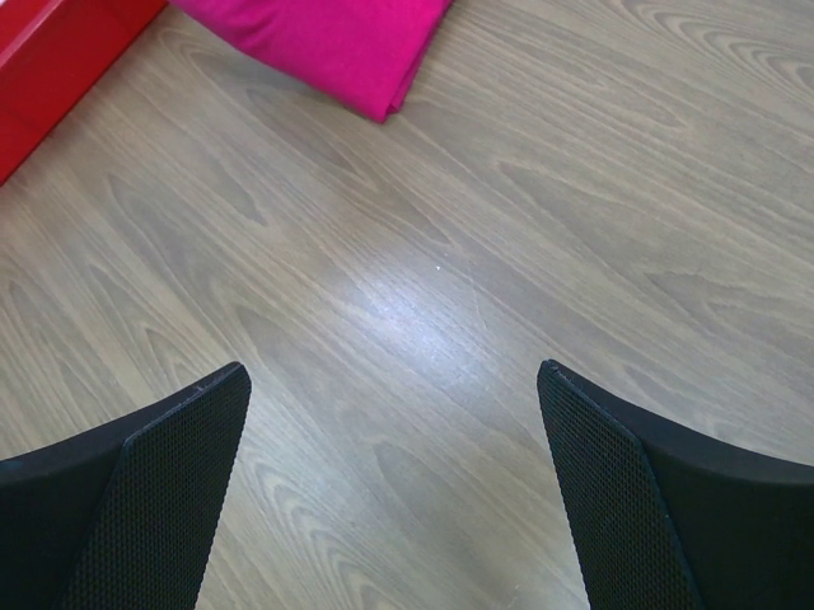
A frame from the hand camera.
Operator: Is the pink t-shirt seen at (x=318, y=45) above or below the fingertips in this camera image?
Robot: above
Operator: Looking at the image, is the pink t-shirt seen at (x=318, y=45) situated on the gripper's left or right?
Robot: left
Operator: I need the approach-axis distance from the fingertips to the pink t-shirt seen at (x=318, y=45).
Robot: ~0.336 m
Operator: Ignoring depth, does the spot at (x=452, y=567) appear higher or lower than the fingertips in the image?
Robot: lower
